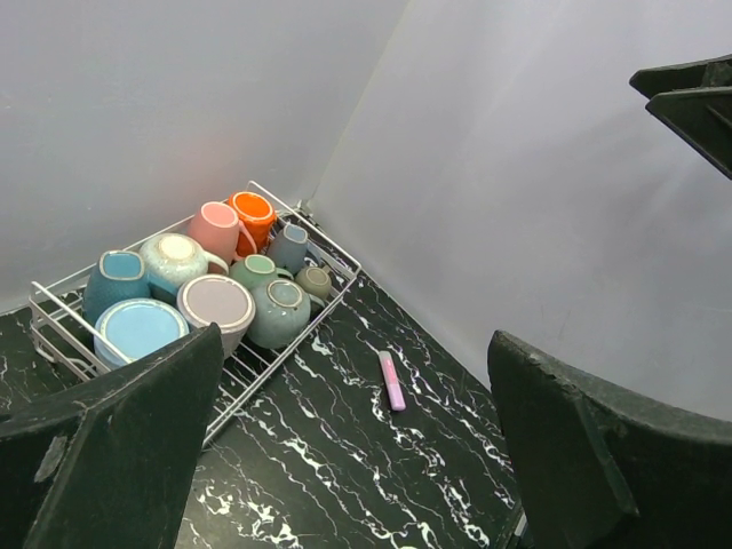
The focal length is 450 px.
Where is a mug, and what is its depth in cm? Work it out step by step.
Position in the image: (120, 277)
Endpoints: (110, 250), (127, 298)
Size in pixels = √((127 - 110)² + (298 - 250)²) = 51 px
Real size ≈ 6.5 cm
Depth = focal length · real size / size in pixels = 450 · 6.5 / 51 = 57.4 cm
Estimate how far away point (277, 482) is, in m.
0.602
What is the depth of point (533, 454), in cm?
10.7
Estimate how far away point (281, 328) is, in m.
0.641
